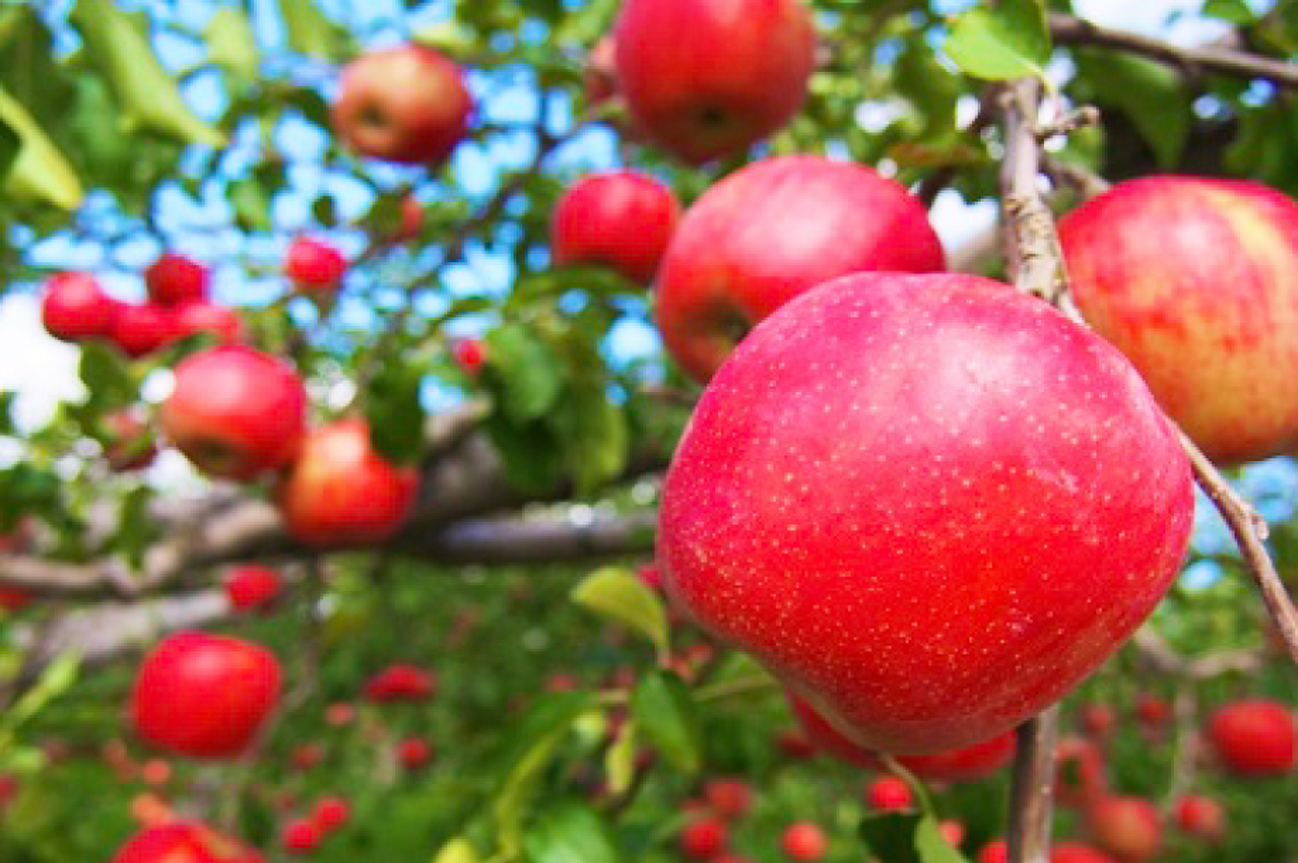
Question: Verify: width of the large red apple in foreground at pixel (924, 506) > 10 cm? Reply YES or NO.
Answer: NO

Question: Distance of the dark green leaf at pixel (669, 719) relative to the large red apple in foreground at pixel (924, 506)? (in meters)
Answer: 0.132

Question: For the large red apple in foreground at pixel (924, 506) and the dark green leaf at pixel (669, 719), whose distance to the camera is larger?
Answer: dark green leaf

